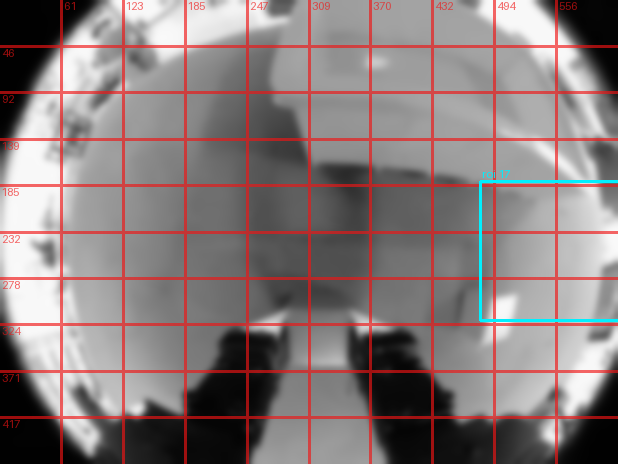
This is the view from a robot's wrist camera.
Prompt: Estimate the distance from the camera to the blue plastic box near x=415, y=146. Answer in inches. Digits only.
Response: 2.9

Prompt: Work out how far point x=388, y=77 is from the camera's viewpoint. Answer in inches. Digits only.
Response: 4.3

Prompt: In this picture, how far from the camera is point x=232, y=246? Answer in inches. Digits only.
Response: 4.5

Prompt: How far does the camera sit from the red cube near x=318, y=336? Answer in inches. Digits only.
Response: 3.3

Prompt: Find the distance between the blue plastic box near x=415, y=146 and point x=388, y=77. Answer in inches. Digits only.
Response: 3.4

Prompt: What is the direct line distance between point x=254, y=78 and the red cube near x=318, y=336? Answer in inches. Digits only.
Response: 7.3

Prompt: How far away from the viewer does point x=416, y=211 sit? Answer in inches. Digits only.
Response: 4.3

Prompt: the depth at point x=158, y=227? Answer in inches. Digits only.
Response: 4.7

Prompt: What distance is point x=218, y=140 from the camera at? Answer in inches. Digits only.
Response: 4.7

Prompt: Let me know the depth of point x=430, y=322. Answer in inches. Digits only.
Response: 4.1

